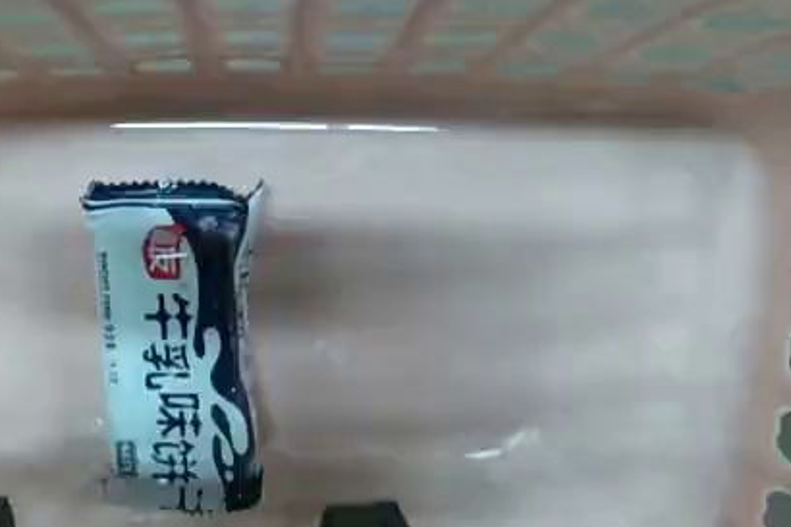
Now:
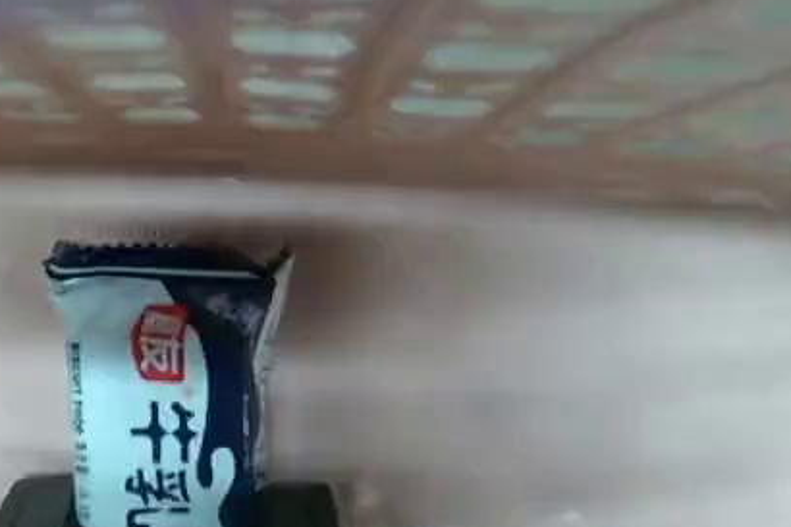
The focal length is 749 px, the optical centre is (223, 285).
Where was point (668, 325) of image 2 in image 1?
[559, 214]
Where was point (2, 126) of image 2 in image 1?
[46, 86]
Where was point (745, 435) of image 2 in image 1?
[624, 296]
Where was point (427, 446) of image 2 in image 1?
[380, 319]
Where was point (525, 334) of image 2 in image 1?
[450, 227]
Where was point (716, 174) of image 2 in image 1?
[578, 92]
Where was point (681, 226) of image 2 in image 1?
[563, 137]
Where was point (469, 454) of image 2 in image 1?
[413, 324]
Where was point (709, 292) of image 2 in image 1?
[587, 186]
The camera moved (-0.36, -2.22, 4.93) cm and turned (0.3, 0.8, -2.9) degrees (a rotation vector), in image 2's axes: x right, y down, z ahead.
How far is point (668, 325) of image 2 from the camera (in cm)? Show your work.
In image 1: (559, 214)
Lens distortion: small
Without the rotation = (559, 214) rotated by (-0.3, -0.8, 2.9) degrees = (549, 235)
Parallax in x = 549 − 668 = -119 px
Pixels from centre = 549 − 223 = 326 px
Depth = (focal length × move right − pixels from centre × move ahead) / parallax = (749 × (-0.36) − 326 × 4.93) / (-119) = (-269.64 − 1607.18) / (-119) = -1876.82 / (-119) = 15.8 cm
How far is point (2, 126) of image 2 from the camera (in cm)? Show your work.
In image 1: (46, 86)
Lens distortion: small
Without the rotation = (46, 86) rotated by (-0.3, -0.8, 2.9) degrees = (45, 81)
Parallax in y = 81 − 126 = -45 px
Pixels from centre = 81 − 285 = -204 px
Depth = (focal length × move down − pixels from centre × move ahead) / parallax = (749 × (-2.22) − (-204) × 4.93) / (-45) = (-1662.78 − (-1005.72)) / (-45) = -657.06 / (-45) = 14.6 cm
